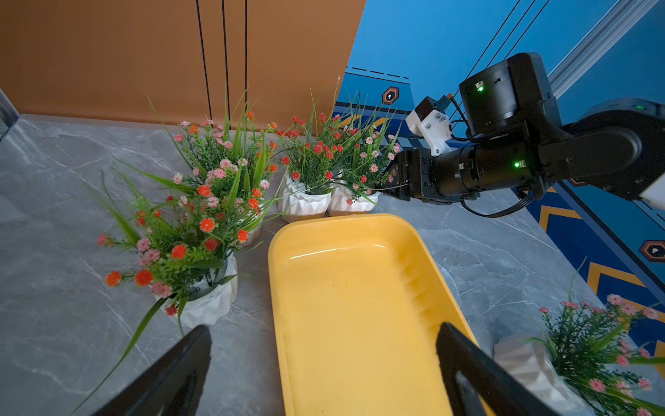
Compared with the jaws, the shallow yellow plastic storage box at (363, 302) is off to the right.
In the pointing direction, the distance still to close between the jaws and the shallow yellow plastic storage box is 20 centimeters.
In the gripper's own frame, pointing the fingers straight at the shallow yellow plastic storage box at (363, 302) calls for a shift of 6 centimeters right and 21 centimeters down.
